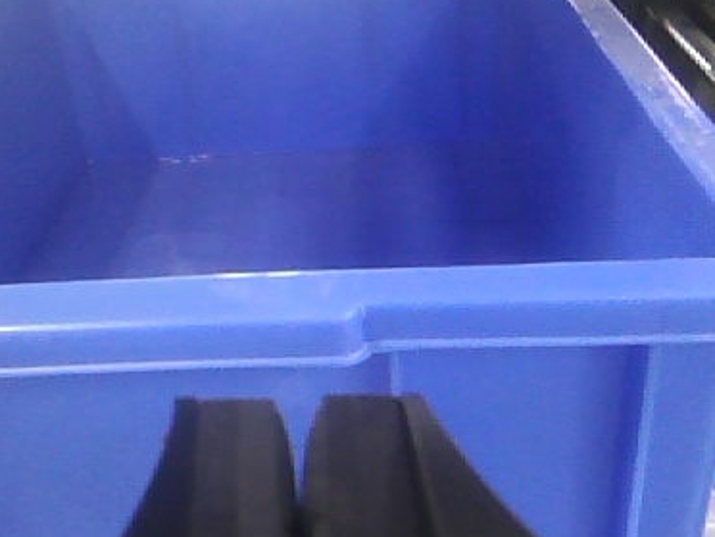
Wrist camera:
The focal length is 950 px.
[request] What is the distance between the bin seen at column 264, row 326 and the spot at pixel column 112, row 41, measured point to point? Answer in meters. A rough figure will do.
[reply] 0.48 meters.
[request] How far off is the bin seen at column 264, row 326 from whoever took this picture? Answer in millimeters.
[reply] 244 millimeters.
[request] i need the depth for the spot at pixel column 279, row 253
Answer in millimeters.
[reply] 587 millimeters.
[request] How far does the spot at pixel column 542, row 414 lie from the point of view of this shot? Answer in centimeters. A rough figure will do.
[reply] 27 centimeters.
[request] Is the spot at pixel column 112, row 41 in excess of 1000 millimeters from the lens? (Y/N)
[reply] N.
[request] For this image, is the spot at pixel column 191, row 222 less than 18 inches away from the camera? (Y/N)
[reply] N.
